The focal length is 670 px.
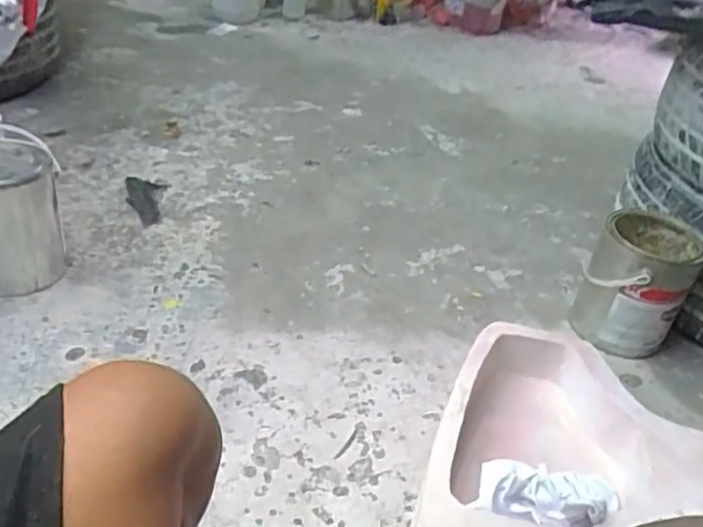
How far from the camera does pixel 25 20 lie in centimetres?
123.1

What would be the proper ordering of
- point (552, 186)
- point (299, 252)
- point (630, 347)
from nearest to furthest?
point (630, 347), point (299, 252), point (552, 186)

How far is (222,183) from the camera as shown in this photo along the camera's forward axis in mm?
1541

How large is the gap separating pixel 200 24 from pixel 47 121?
869mm

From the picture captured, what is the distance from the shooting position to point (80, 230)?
128.5 centimetres

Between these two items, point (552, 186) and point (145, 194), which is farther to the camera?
point (552, 186)

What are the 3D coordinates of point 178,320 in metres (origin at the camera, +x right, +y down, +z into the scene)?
(-0.287, 0.095, 1.109)

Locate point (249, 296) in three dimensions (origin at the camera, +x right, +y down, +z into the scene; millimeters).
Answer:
(-182, 58, 1199)

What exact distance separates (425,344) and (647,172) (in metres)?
0.56

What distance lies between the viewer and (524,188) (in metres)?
1.77

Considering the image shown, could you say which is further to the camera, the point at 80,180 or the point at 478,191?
the point at 478,191

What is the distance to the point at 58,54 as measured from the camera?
186.5 centimetres

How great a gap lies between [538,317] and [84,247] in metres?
0.85

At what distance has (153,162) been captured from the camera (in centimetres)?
156.4

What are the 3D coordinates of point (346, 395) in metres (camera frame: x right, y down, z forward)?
(-0.007, 0.200, 1.022)

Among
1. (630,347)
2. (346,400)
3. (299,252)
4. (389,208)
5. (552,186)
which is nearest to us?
(346,400)

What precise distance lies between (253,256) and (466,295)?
1.360 ft

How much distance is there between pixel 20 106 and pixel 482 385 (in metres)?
1.34

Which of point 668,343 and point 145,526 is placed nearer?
point 145,526

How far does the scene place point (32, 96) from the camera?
5.531ft

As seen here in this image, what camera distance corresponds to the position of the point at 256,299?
1.20m

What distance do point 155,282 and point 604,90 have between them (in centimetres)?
202.9

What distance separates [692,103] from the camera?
1173mm
